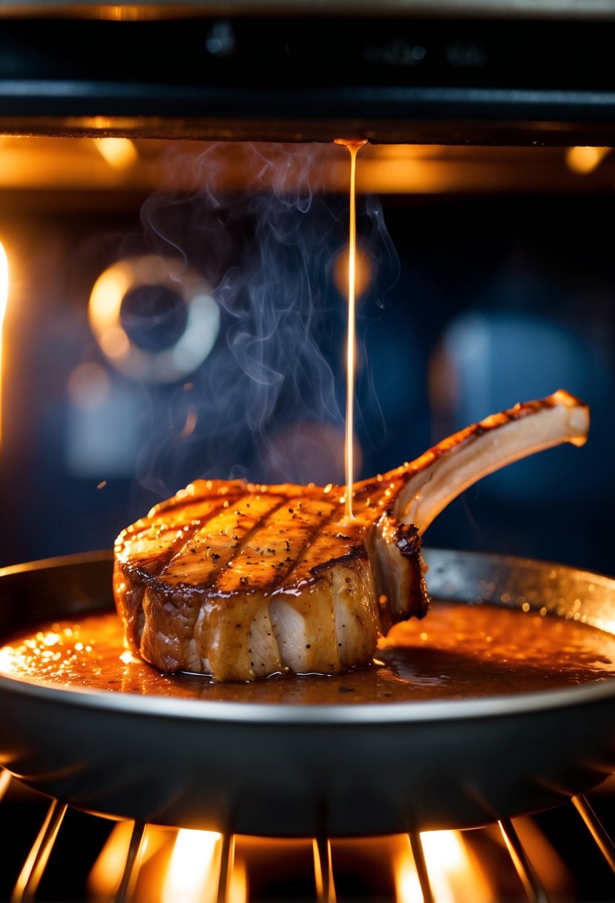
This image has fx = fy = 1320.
<question>distance camera the sauce drizzle
Measure in inches. No need to be exact. Reply in plain English.</question>
<answer>The sauce drizzle sits about 21 inches away.</answer>
<question>How long is the sauce drizzle at its longest point? Measure in inches. No need to be exact. Reply in plain English.</question>
<answer>Roughly 6 inches.</answer>
<question>What size is the grilled meat along its longest edge? Measure in inches. No need to be exact. Reply in plain English.</question>
<answer>Roughly 8 inches.</answer>
<question>what depth is the grilled meat at
Measure in inches. No need to be exact. Reply in plain English.</question>
<answer>Roughly 21 inches.</answer>
